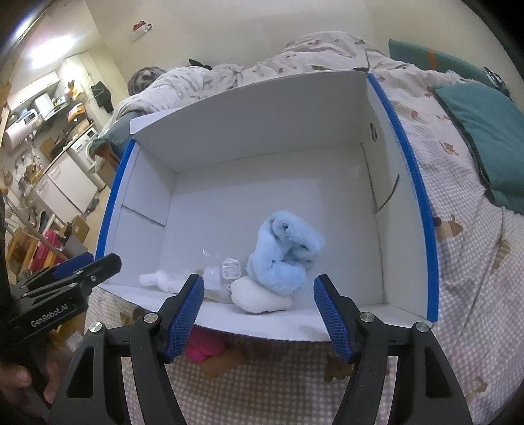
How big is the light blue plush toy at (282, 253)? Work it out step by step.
Physical span: about 7.1 cm
Edge pixels: (265, 287), (301, 219)
Span in the image = sqrt((301 - 265)^2 + (287 - 219)^2) = 77 px
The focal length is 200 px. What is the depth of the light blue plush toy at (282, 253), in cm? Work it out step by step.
Distance = focal length * physical span / span in the image = 200 * 7.1 / 77 = 18.4 cm
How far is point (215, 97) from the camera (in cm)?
19.6
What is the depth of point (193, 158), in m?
0.310
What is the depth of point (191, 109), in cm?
21.1
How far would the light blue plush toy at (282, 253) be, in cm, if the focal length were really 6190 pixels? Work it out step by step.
Distance = focal length * physical span / span in the image = 6190 * 7.1 / 77 = 570.8 cm
